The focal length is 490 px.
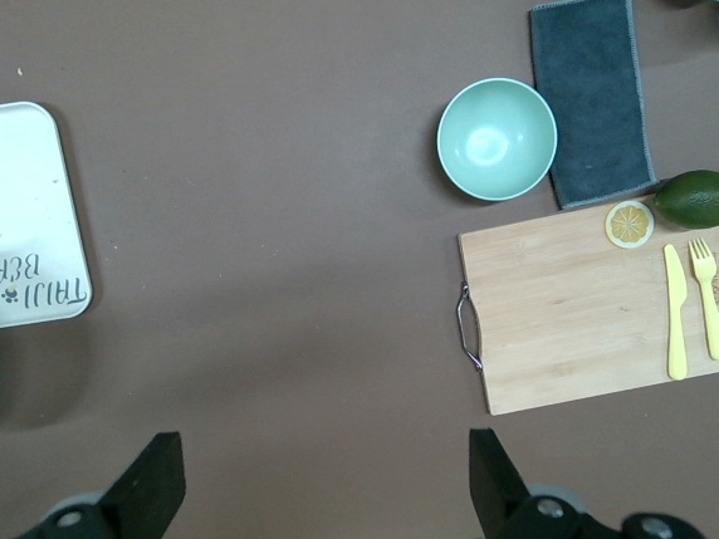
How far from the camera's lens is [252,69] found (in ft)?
1.885

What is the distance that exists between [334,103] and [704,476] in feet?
2.218

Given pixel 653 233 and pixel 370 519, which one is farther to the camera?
pixel 370 519

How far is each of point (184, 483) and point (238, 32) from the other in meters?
0.551

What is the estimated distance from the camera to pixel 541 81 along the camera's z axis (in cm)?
57.2

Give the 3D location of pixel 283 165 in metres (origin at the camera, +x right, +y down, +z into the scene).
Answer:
(-0.092, -0.127, 0.589)

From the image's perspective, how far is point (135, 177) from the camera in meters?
0.592

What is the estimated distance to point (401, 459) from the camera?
637 millimetres

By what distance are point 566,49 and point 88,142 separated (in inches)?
23.06

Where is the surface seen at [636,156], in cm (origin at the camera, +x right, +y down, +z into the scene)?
(33.7, -13.8, 58.4)

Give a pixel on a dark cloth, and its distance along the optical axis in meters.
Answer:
(595, 97), 0.574 meters

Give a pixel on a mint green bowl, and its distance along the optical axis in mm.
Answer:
(495, 140), 575 mm

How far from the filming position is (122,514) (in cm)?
11.4

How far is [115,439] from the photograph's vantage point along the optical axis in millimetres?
635

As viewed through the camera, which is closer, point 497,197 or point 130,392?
point 497,197

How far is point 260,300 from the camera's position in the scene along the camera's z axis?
611mm

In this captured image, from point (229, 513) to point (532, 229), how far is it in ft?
1.764

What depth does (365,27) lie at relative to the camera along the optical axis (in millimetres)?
568

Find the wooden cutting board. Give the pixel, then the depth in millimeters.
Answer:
[596,310], 601 millimeters

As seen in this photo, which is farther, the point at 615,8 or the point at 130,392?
the point at 130,392
